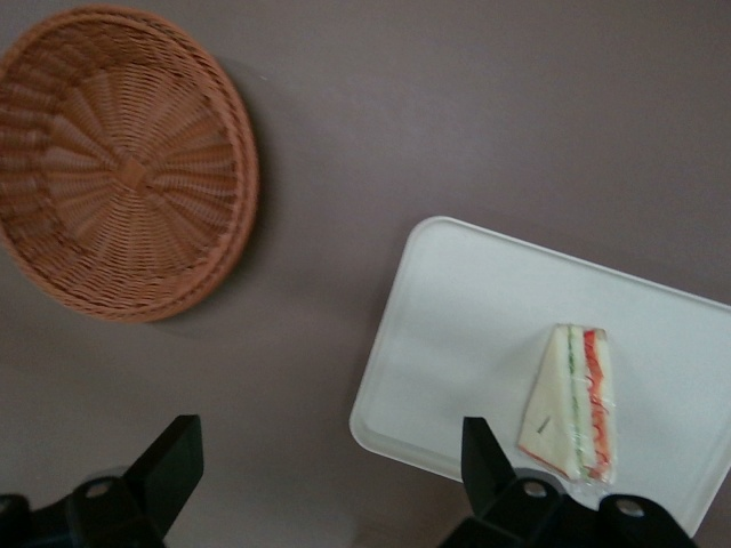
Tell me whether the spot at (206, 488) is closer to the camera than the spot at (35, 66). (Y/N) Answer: N
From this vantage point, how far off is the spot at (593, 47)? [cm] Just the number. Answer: 40.1
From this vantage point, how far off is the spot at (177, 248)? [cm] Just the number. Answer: 46.4
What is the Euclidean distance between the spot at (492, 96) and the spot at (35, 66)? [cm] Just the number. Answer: 43.9
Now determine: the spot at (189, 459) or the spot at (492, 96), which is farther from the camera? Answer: spot at (492, 96)
